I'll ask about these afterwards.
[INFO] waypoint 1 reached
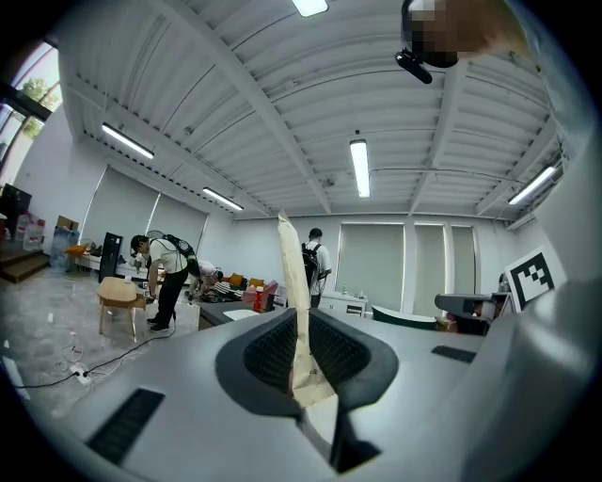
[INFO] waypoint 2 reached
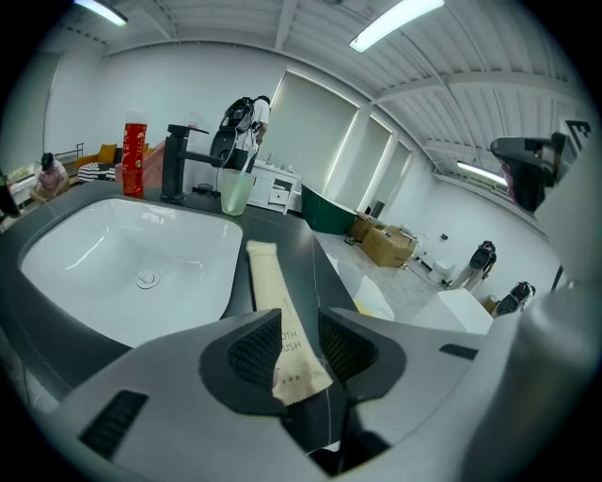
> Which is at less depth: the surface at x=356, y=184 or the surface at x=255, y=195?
the surface at x=255, y=195
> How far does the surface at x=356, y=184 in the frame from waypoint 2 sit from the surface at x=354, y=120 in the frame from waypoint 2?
1.37 m
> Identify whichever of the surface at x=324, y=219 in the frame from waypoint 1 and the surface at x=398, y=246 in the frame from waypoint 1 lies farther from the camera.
the surface at x=324, y=219 in the frame from waypoint 1
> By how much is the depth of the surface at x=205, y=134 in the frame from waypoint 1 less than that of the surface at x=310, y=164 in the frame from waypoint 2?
1.03 m
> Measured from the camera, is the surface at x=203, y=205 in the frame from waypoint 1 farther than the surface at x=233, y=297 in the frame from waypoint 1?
yes
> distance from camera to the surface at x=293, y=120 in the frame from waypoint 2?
2.12 m
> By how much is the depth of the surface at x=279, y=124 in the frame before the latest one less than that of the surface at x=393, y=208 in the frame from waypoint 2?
2.03 m
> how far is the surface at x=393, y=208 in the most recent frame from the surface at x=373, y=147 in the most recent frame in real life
1.70 m
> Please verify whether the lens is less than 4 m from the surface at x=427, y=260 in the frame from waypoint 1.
yes
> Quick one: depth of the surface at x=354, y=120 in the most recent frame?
2.29 m
